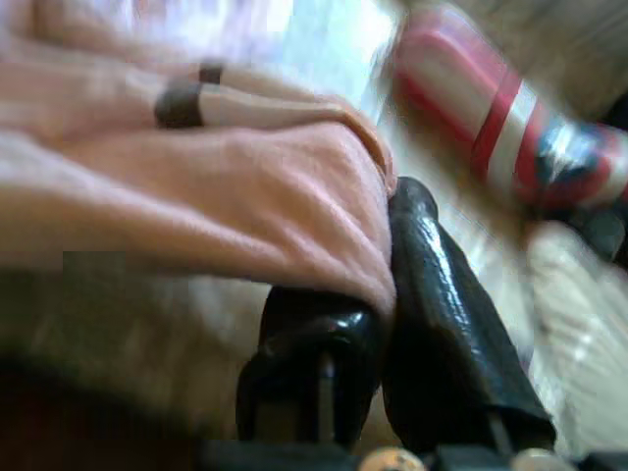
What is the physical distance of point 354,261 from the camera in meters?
0.057

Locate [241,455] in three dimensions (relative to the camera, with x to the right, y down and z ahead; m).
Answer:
(-0.010, 0.031, 0.053)

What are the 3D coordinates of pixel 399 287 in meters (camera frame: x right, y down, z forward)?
(0.014, 0.008, 0.060)

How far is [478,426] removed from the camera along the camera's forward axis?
71mm

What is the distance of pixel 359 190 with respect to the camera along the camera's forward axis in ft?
0.209

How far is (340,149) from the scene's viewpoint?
0.217ft

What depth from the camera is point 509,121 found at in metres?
0.748

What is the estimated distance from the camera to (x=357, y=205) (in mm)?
62

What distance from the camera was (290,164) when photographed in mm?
63

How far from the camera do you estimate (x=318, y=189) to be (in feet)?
0.200

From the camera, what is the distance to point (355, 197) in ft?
0.206
